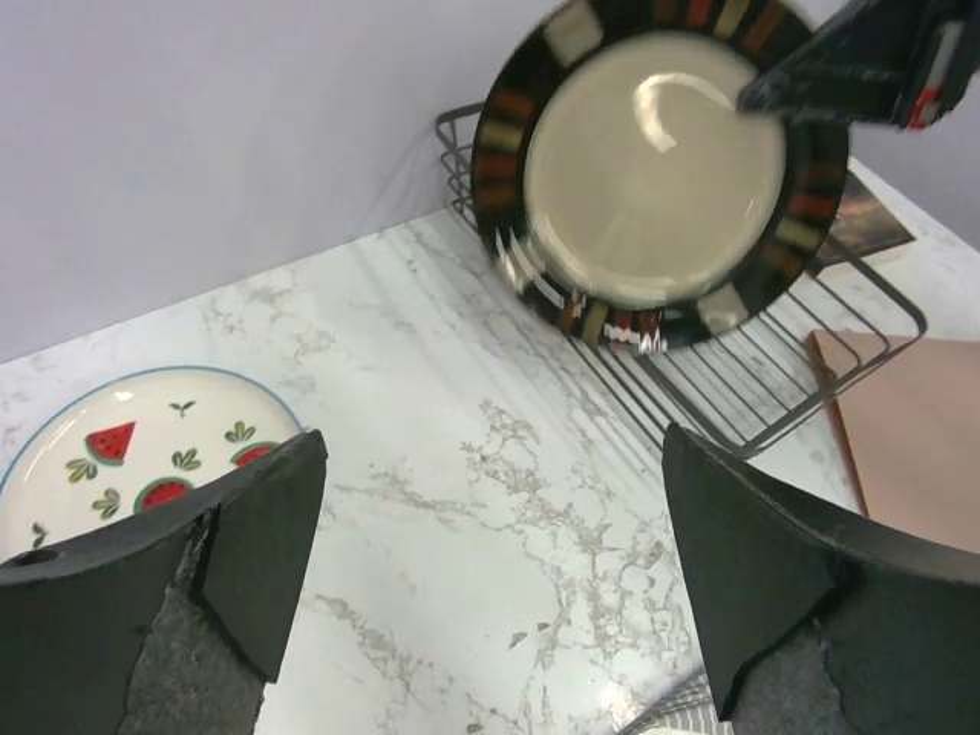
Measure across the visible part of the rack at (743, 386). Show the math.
Actual span ≈ 26.1 cm
Edges: (627, 409), (912, 301)
Span in pixels = sqrt((912 - 627)^2 + (409 - 301)^2) = 305 px
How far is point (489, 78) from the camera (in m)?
0.549
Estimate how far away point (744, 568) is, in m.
0.100
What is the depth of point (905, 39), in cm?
29.5
